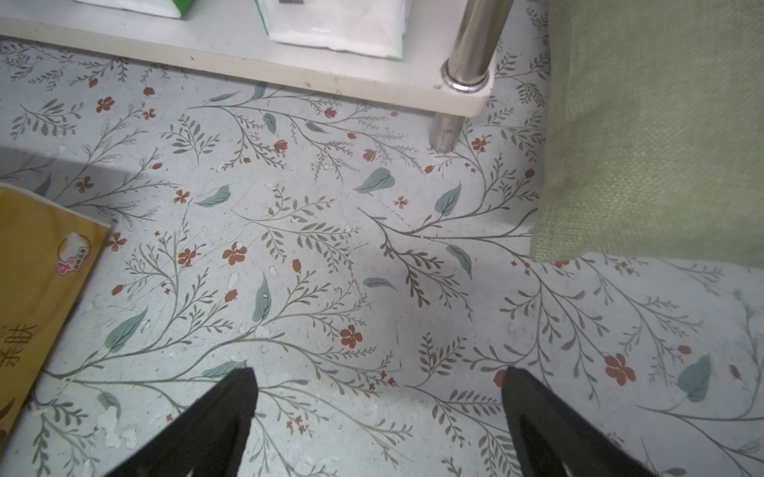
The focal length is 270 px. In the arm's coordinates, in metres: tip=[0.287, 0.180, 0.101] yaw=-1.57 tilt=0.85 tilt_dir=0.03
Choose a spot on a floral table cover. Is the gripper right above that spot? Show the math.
Floral table cover: pixel (314, 252)
Going straight down, the gripper lands at: (383, 370)
Offset right in the picture ≈ -0.053 m
Offset up in the picture ≈ 0.076 m
Picture right, in the arm's axes = (cos(yaw), sin(yaw)) = (cos(-1.57), sin(-1.57)) = (0.001, -1.000)
Picture up, in the arm's axes = (-sin(yaw), cos(yaw)) = (1.000, 0.001)
Move = offset right × picture right + offset up × picture up = -0.053 × (0.001, -1.000) + 0.076 × (1.000, 0.001) = (0.076, 0.053) m
Goal = tip + move = (0.287, 0.180) + (0.076, 0.053) = (0.363, 0.233) m
Distance to move = √(0.076² + 0.053²) = 0.093 m
Lined up (within 0.02 m)? 0.093 ≥ 0.02, so no
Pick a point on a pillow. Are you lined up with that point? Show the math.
Pillow: pixel (653, 181)
Going straight down, the gripper lands at: (383, 370)
Offset right in the picture ≈ 0.123 m
Offset up in the picture ≈ 0.078 m
Picture right, in the arm's axes = (cos(yaw), sin(yaw)) = (cos(-1.57), sin(-1.57)) = (0.001, -1.000)
Picture up, in the arm's axes = (-sin(yaw), cos(yaw)) = (1.000, 0.001)
Move = offset right × picture right + offset up × picture up = 0.123 × (0.001, -1.000) + 0.078 × (1.000, 0.001) = (0.078, -0.123) m
Goal = tip + move = (0.287, 0.180) + (0.078, -0.123) = (0.365, 0.057) m
Distance to move = √(0.078² + (-0.123)²) = 0.146 m
Lined up (within 0.02 m)? 0.146 ≥ 0.02, so no
